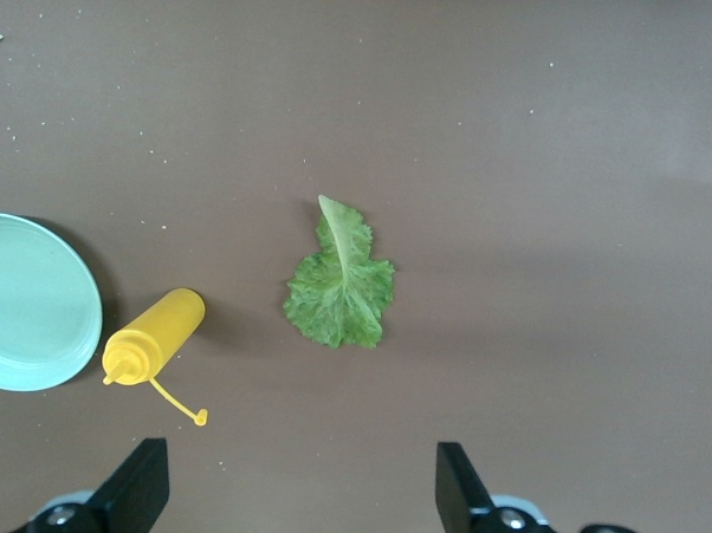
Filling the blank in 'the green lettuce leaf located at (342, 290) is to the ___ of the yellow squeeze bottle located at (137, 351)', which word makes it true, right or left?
right
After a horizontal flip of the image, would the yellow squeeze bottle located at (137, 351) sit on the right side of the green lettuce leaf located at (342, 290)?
yes
